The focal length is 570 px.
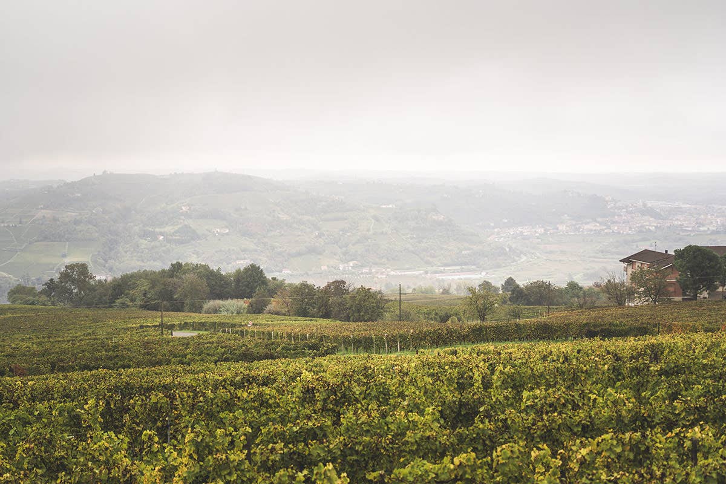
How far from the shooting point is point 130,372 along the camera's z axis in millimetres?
21375

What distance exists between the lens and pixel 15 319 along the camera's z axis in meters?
66.7

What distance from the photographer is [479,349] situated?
75.3 ft

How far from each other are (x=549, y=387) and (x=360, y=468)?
705cm

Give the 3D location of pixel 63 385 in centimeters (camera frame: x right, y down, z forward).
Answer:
(-914, 439, 1734)

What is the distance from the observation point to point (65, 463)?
34.1 ft

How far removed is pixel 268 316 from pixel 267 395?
58.4m

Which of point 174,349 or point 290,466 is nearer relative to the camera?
point 290,466

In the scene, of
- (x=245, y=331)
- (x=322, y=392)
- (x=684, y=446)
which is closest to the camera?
(x=684, y=446)

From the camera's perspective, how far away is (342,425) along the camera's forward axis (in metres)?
10.6

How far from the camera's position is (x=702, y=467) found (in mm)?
7223

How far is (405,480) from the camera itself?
23.8ft

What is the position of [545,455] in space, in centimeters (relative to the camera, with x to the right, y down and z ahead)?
(242, 283, 752)

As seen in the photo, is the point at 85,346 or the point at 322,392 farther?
the point at 85,346

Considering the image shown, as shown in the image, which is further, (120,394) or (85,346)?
(85,346)

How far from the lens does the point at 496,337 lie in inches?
1549

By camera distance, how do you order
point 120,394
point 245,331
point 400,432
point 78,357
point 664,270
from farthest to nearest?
1. point 664,270
2. point 245,331
3. point 78,357
4. point 120,394
5. point 400,432

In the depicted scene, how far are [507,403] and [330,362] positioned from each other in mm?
10969

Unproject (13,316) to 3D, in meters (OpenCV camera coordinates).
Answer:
(-44.24, 9.38, 71.88)

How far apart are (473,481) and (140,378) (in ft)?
46.4

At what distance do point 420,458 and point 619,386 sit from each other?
26.5ft

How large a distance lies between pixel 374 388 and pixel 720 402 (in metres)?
7.24

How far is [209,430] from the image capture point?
11320mm
